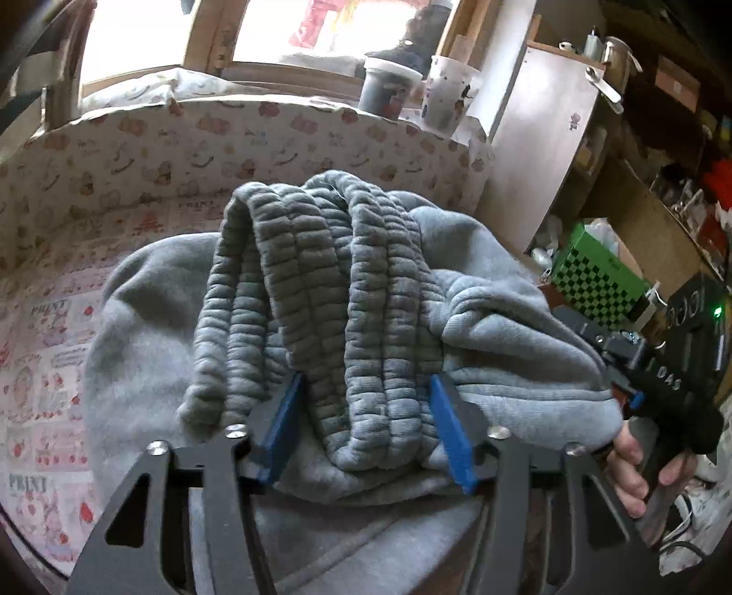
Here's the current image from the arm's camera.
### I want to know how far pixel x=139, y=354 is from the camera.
Roughly 4.0in from the viewpoint.

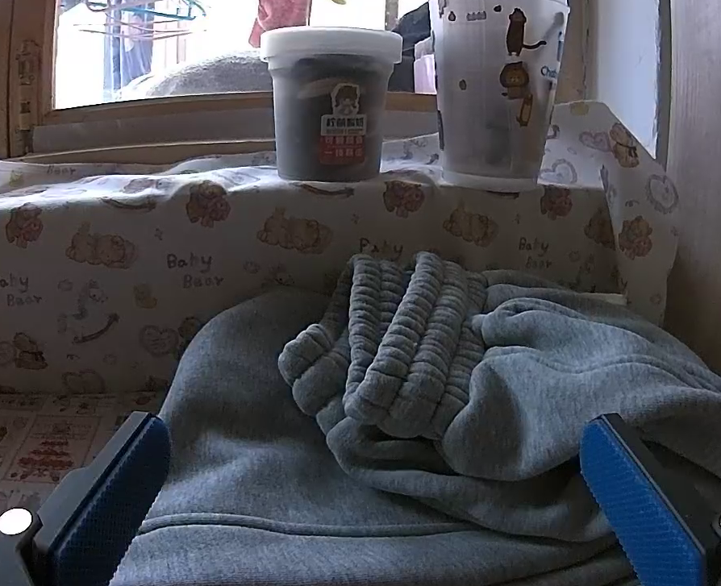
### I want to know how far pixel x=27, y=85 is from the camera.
Roughly 14.5in from the viewpoint.

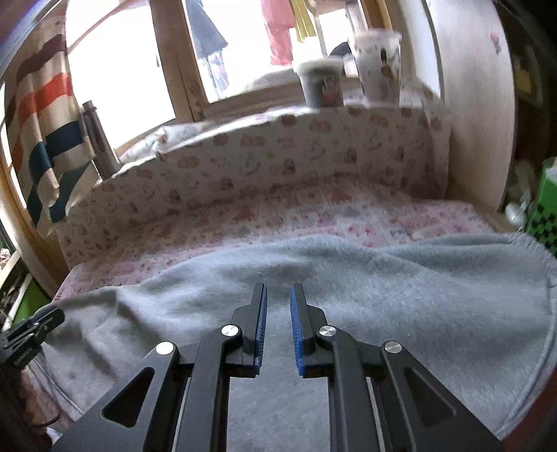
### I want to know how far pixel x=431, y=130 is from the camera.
Roughly 12.7in from the viewpoint.

